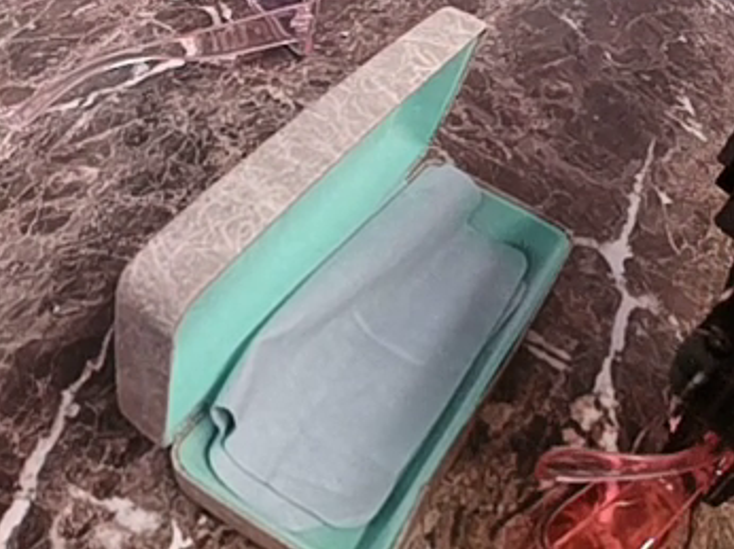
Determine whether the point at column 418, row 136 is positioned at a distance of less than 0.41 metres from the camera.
Yes
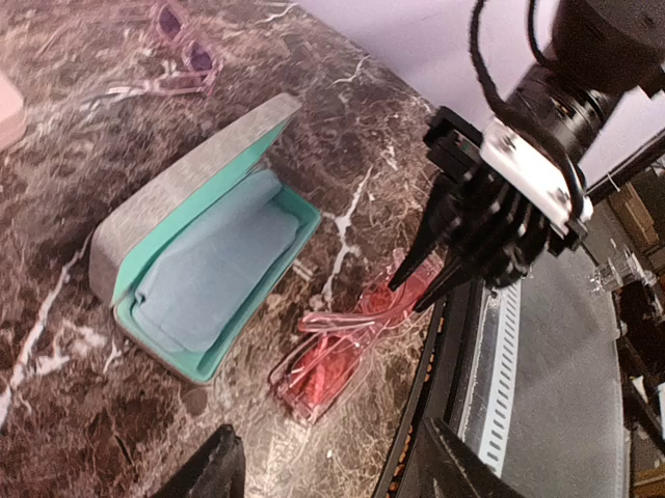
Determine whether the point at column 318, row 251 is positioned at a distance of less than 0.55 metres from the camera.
Yes
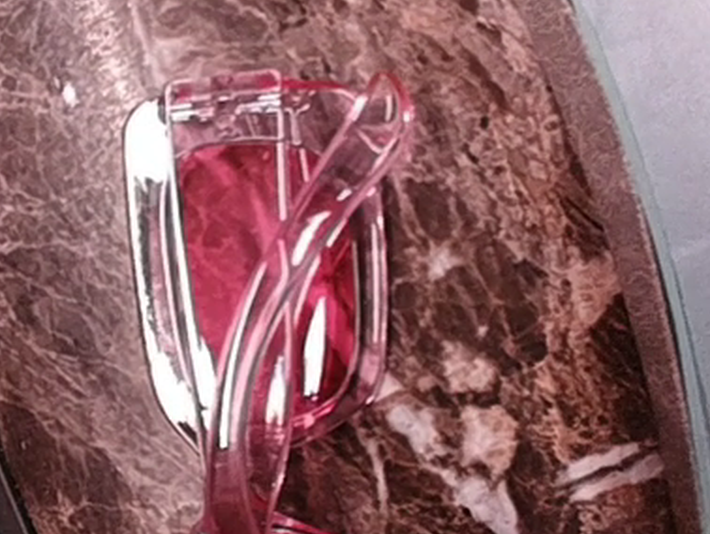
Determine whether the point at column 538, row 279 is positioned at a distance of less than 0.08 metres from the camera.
No
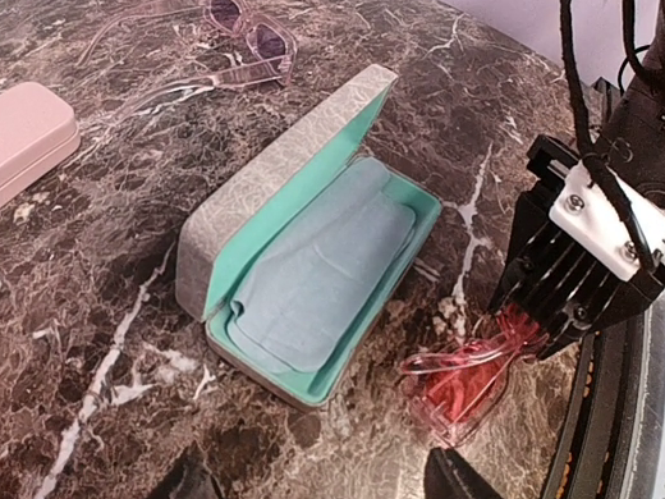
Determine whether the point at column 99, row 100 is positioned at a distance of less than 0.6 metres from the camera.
Yes
